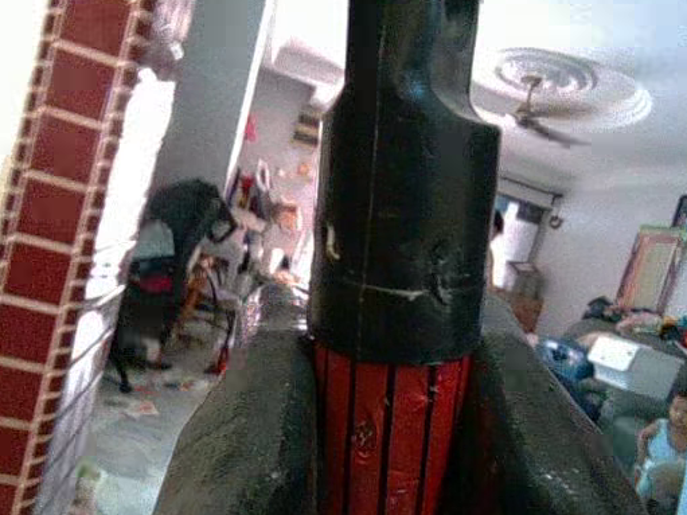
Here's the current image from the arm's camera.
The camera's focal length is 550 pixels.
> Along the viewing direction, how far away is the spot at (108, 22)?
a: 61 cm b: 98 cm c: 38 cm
c
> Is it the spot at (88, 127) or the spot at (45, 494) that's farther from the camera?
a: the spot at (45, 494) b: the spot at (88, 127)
a
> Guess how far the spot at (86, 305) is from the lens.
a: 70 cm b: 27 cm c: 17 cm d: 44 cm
d
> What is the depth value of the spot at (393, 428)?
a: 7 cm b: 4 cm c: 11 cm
a
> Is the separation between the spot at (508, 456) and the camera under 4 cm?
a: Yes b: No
b
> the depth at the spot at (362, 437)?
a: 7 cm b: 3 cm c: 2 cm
a
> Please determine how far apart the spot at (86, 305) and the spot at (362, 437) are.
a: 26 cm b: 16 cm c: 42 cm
c
